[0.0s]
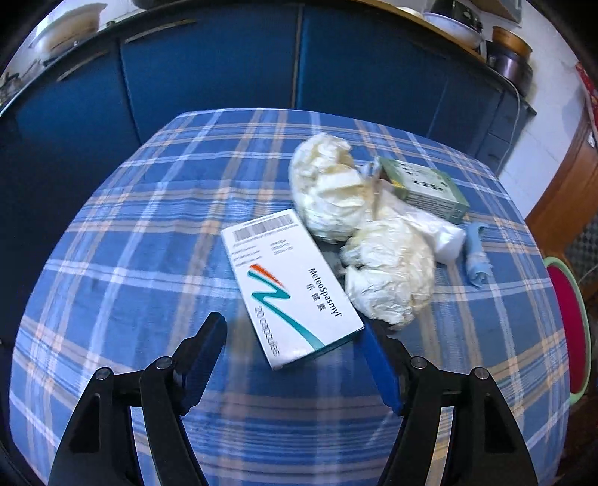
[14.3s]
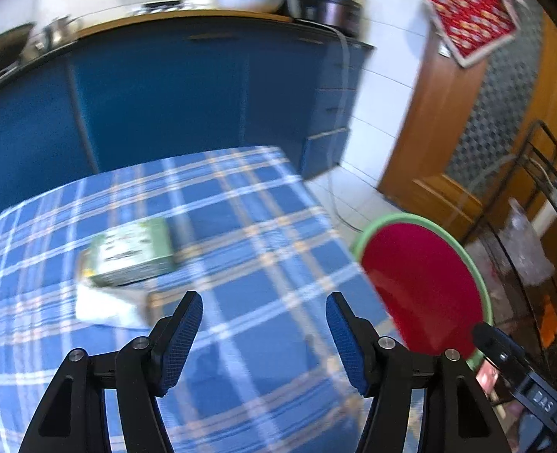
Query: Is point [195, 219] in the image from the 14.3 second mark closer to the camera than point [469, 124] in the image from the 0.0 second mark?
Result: yes
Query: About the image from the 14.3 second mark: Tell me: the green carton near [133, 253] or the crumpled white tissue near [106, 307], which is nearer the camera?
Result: the crumpled white tissue
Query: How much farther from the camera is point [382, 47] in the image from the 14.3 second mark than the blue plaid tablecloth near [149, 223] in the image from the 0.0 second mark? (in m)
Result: 0.696 m
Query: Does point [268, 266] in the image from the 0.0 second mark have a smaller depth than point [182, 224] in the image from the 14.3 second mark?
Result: yes
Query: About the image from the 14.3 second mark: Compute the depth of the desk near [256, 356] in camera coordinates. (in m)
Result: about 0.165 m
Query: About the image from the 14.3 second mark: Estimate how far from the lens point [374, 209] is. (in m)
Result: about 1.209 m
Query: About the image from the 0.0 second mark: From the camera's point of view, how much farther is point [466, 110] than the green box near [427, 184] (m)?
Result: about 0.359 m
